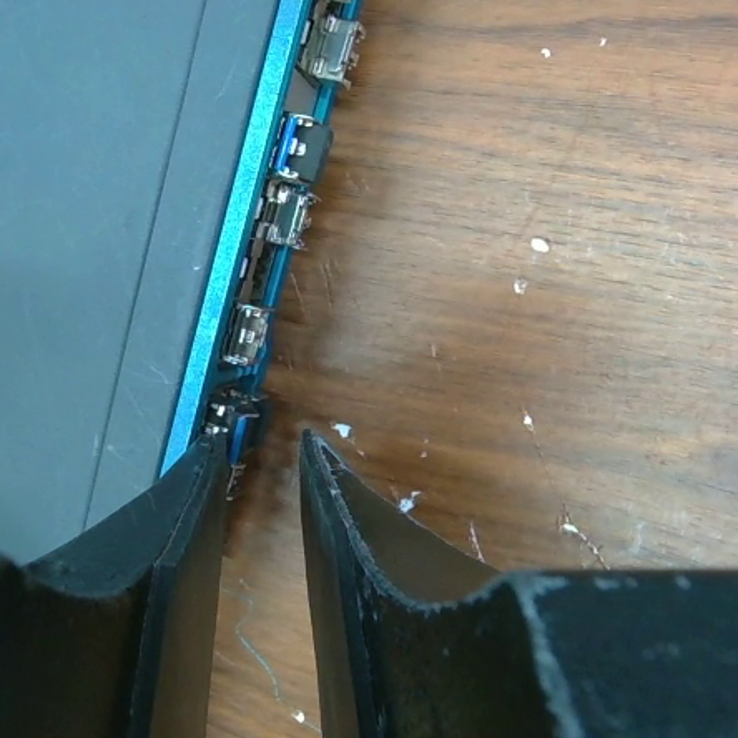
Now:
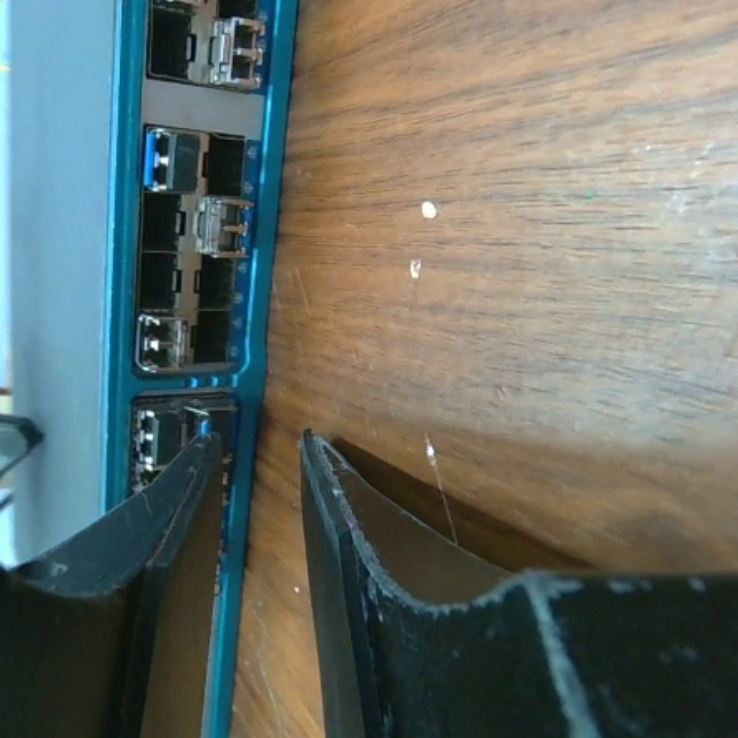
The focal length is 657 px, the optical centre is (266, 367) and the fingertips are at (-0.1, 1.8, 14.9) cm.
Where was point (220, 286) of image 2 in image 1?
[259, 272]
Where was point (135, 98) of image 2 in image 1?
[286, 79]
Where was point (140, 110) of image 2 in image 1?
[286, 92]
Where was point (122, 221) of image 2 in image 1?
[252, 204]
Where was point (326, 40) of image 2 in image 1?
[404, 68]
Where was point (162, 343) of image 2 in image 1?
[253, 335]
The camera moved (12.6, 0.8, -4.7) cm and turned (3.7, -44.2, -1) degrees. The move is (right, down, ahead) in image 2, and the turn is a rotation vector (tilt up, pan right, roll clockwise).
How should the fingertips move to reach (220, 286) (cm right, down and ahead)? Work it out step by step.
Match in image 1: (259, 272)
Lens distortion: small
Without the rotation = (259, 272) rotated by (-3.7, 44.2, 1) degrees = (891, 295)
Disparity in x = 891 - 220 = 671 px
Pixels from centre = 891 - 266 = 625 px
Depth = (focal length * move right - pixels from centre * move ahead) / disparity = (657 * 12.6 - 625 * (-4.7)) / 671 = (8278.2 - (-2937.5)) / 671 = 11215.7 / 671 = 16.7 cm
Right of the camera = (x - centre x) * depth / focal length = (220 - 266) * 16.7 / 657 = -1.2 cm
Down from the camera = (y - centre y) * depth / focal length = (286 - 367) * 16.7 / 657 = -2.1 cm
Offset = (right, down, depth) - fingertips = (-1.2, -2.1, 16.7) - (-0.1, 1.8, 14.9) = (-1.1, -3.9, 1.8) cm
Would closing now pinch that exact spot? no
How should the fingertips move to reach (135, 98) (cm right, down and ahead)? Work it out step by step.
Match in image 1: (286, 79)
Lens distortion: small
Without the rotation = (286, 79) rotated by (-3.7, 44.2, 1) degrees = (940, 25)
Disparity in x = 940 - 135 = 805 px
Pixels from centre = 940 - 266 = 674 px
Depth = (focal length * move right - pixels from centre * move ahead) / disparity = (657 * 12.6 - 674 * (-4.7)) / 805 = (8278.2 - (-3167.8)) / 805 = 11446 / 805 = 14.2 cm
Right of the camera = (x - centre x) * depth / focal length = (135 - 266) * 14.2 / 657 = -2.8 cm
Down from the camera = (y - centre y) * depth / focal length = (98 - 367) * 14.2 / 657 = -5.8 cm
Offset = (right, down, depth) - fingertips = (-2.8, -5.8, 14.2) - (-0.1, 1.8, 14.9) = (-2.7, -7.6, -0.7) cm
Would closing now pinch that exact spot? no
